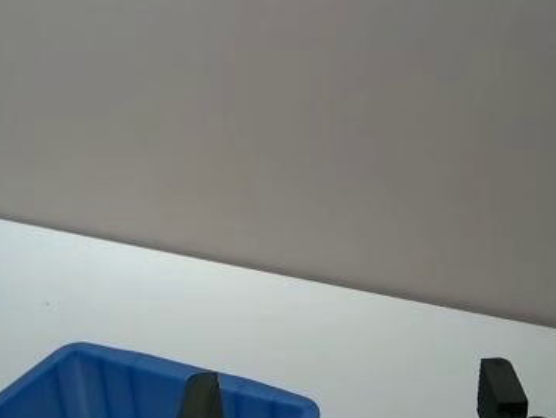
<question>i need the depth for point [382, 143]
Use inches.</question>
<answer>22.2 in</answer>
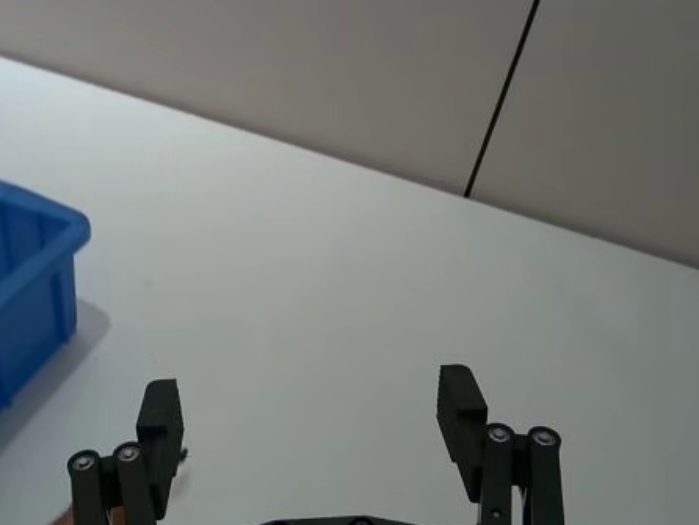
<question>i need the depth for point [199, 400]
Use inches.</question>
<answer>12.4 in</answer>
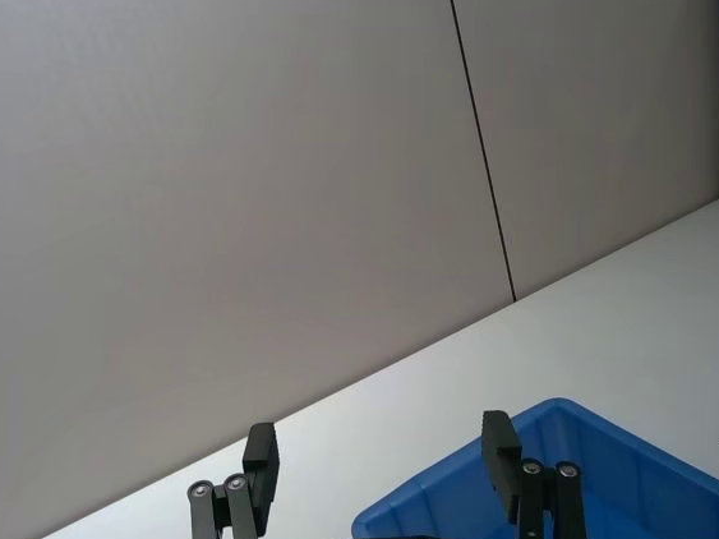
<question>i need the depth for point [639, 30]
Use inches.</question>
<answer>26.8 in</answer>
